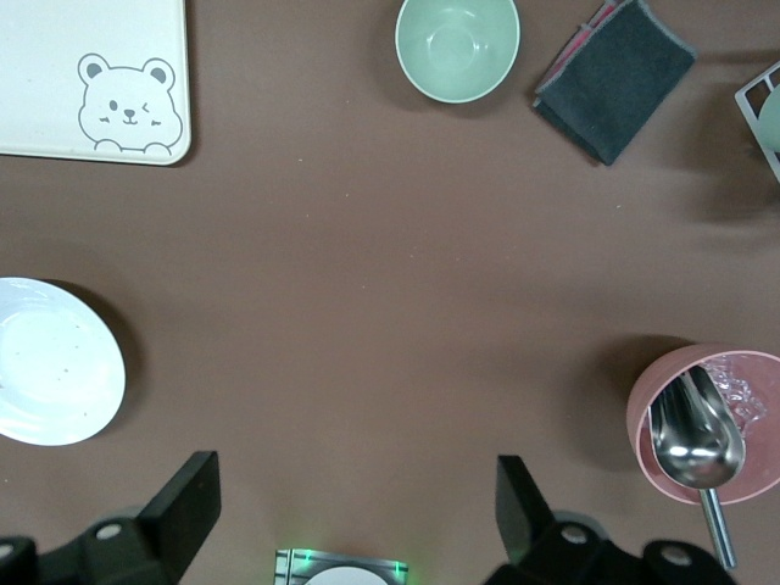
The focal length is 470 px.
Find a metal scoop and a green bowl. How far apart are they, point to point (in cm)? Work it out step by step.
Metal scoop: pixel (697, 439), depth: about 54.3 cm
Green bowl: pixel (456, 45), depth: about 49.3 cm
Offset in the image plane: about 51.7 cm
Depth offset = 54.3 - 49.3 = 5.0 cm
Total distance = sqrt(offset in the image plane^2 + depth offset^2) = sqrt(51.7^2 + 5.0^2) = 51.9 cm
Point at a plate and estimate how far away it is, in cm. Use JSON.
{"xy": [61, 356], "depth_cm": 60.3}
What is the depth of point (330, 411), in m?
0.626
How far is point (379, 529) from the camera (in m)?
0.679
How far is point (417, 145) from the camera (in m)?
0.532
